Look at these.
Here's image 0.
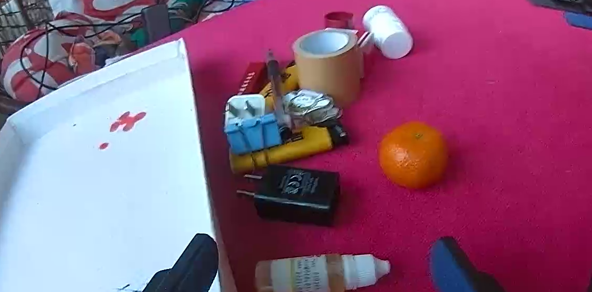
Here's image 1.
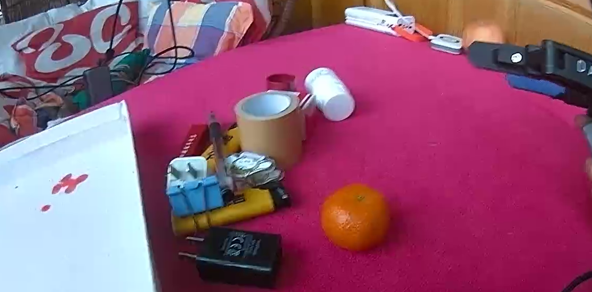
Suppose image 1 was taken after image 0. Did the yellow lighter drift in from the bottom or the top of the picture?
The top.
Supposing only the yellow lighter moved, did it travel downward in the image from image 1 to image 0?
No.
